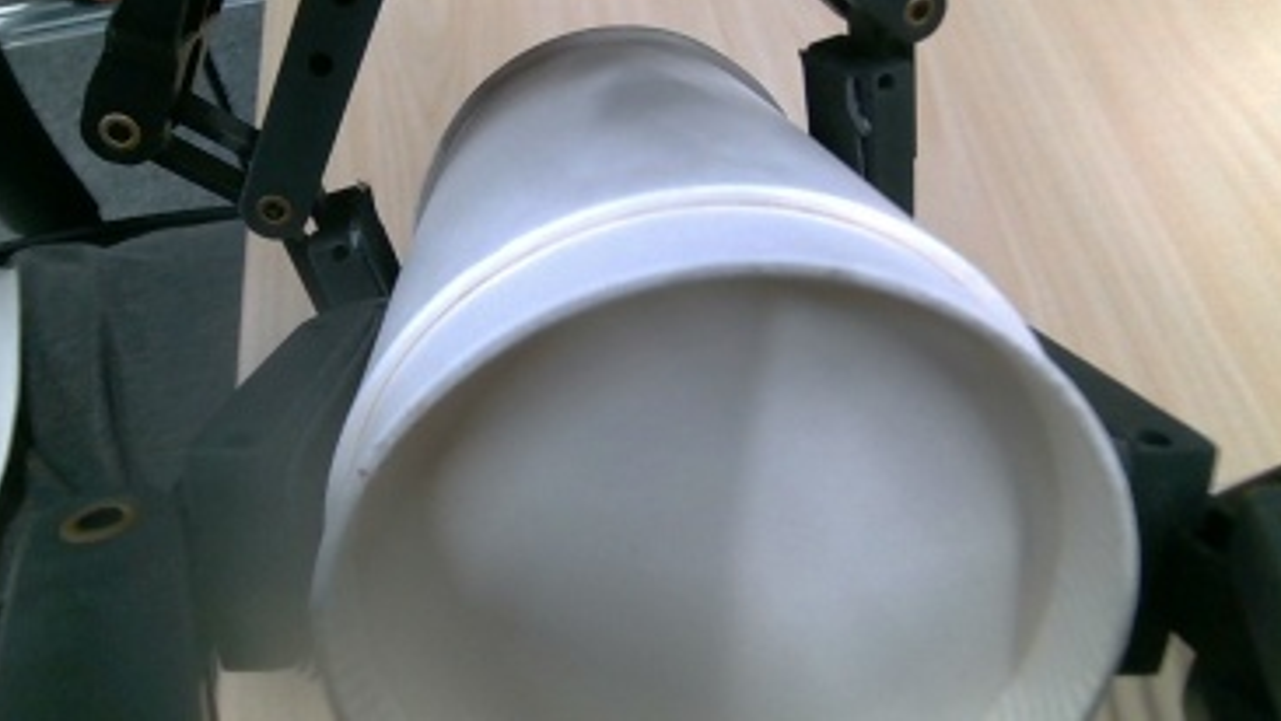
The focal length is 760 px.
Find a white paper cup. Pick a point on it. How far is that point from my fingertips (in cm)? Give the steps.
Where the fingertips would meet: pixel (643, 344), depth ≈ 11.2 cm
White paper cup: pixel (726, 491), depth ≈ 6.9 cm
Forward = object depth - fingertip depth = 6.9 - 11.2 = -4.3 cm
Right of the fingertips ≈ 0.4 cm
Down from the fingertips ≈ 1.1 cm
Straight-line distance = sqrt(forward^2 + right^2 + down^2) = sqrt((-4.3)^2 + 0.4^2 + 1.1^2) = 4.5 cm
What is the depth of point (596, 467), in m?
0.07
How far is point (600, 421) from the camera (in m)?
0.07
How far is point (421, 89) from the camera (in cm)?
30.8
